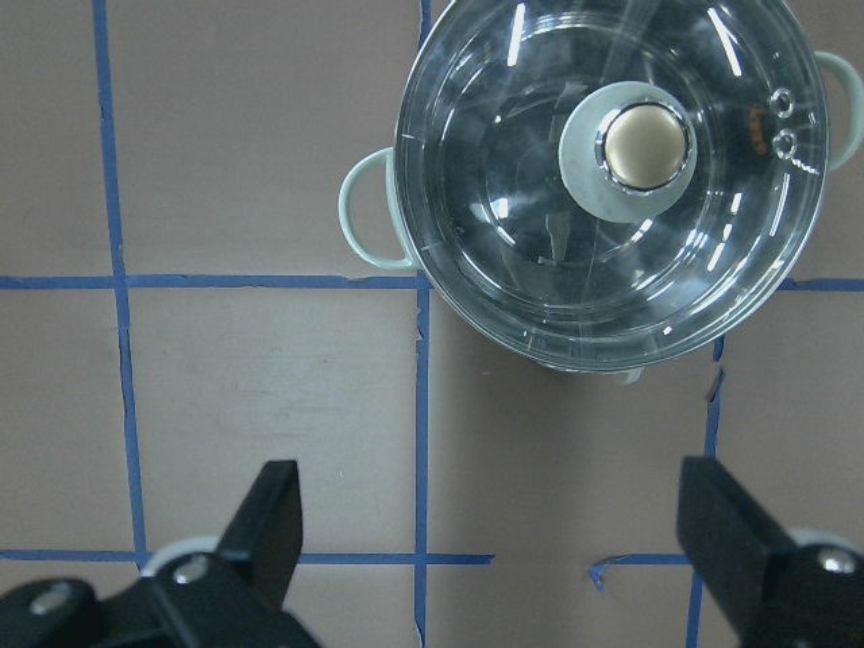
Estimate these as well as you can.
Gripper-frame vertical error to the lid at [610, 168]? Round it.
up 8 cm
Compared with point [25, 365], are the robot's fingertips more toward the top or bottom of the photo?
bottom
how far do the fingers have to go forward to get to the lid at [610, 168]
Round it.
about 16 cm
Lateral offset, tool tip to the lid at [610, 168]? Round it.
right 6 cm
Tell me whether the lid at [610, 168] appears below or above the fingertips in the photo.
above
